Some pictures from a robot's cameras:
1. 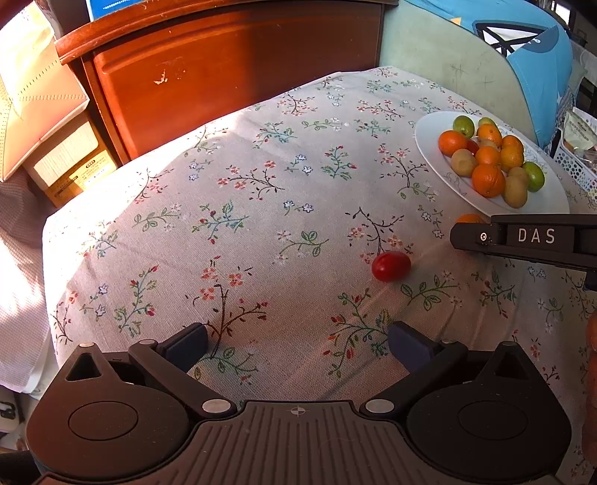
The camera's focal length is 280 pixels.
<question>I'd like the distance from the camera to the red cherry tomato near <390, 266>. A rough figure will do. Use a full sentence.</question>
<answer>The red cherry tomato near <390, 266> sits 0.16 m from the camera.</answer>
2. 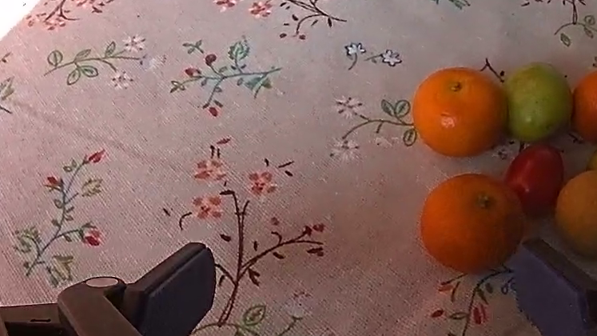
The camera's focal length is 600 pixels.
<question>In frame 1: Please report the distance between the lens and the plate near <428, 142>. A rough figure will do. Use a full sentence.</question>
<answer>The depth at the plate near <428, 142> is 0.25 m.</answer>
